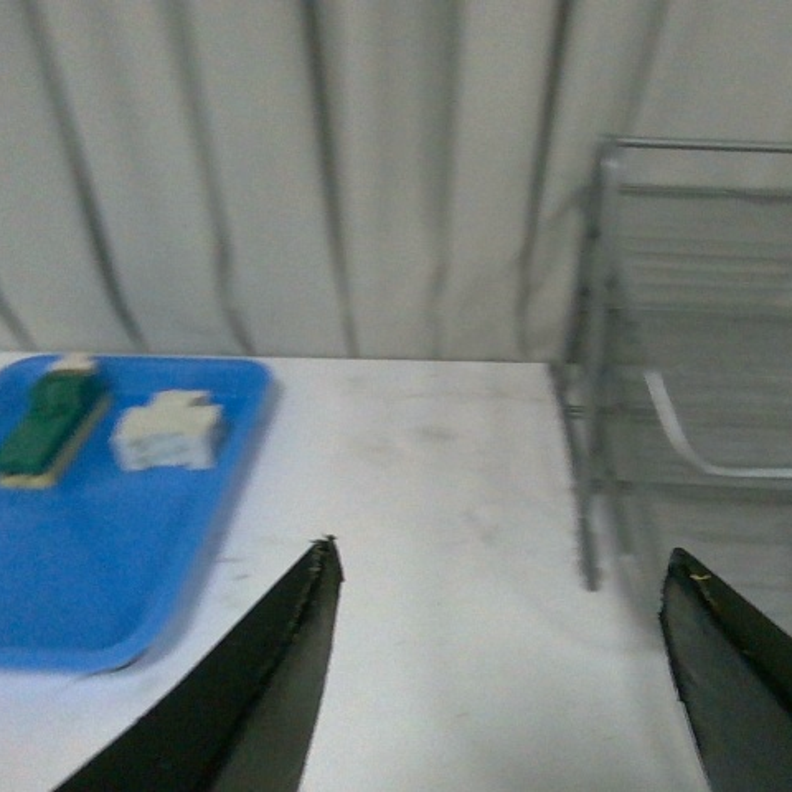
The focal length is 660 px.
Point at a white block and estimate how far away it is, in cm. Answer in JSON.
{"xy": [165, 433], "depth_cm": 54.3}
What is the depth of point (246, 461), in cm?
56.0
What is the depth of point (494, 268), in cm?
59.8
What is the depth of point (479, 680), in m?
0.398
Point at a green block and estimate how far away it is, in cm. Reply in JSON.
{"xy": [48, 426], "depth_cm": 56.3}
